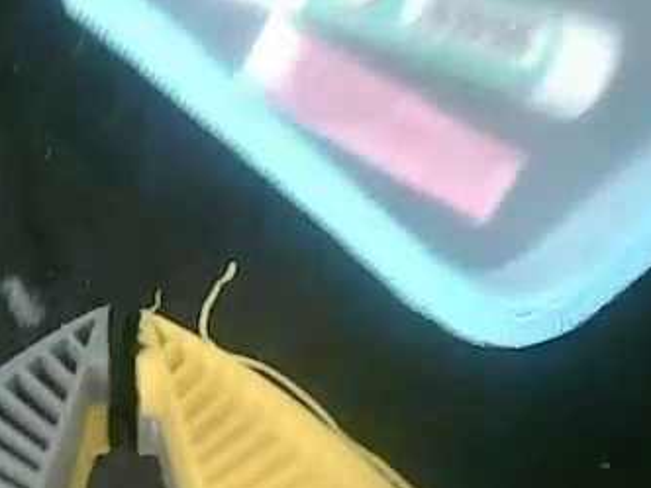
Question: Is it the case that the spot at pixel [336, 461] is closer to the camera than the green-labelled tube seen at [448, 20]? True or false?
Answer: True

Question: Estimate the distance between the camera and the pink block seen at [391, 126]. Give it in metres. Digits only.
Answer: 0.188

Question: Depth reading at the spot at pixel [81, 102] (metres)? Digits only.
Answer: 0.180

